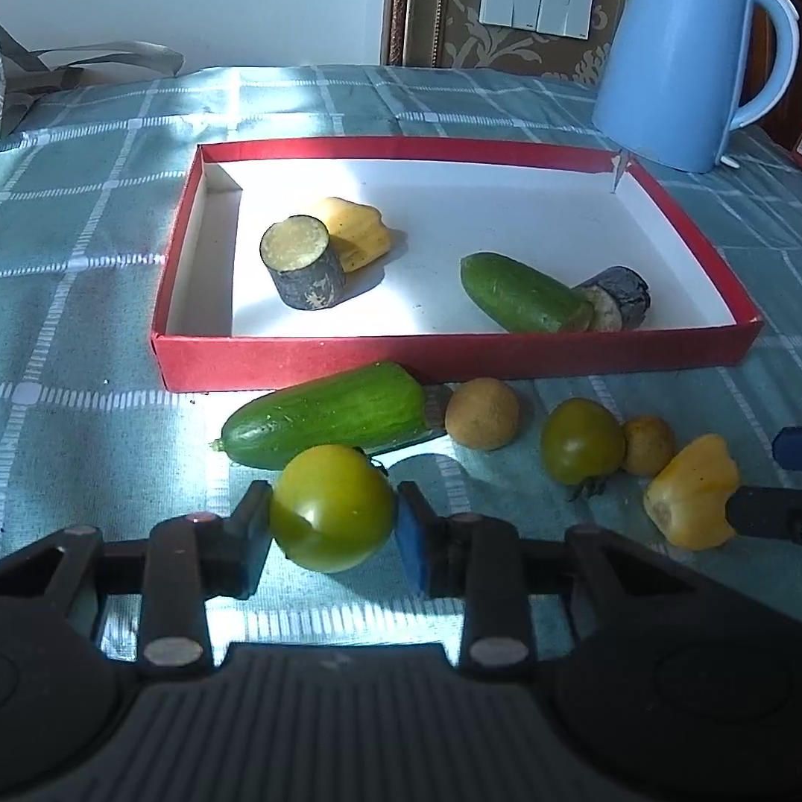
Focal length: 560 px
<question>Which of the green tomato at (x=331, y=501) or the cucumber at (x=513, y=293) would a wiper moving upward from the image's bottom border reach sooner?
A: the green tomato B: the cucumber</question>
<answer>A</answer>
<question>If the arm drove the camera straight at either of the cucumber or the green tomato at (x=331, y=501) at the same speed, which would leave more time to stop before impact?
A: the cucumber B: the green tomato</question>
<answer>A</answer>
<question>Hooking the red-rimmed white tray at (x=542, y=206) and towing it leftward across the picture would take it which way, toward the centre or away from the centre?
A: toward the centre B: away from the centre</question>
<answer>A</answer>
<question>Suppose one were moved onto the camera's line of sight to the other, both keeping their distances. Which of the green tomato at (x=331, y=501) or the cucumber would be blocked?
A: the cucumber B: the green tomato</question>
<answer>A</answer>
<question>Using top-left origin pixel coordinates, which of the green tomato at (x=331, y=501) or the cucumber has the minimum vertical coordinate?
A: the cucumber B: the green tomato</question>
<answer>A</answer>
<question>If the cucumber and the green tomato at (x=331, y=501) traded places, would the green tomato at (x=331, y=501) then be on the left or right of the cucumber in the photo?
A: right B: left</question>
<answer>A</answer>
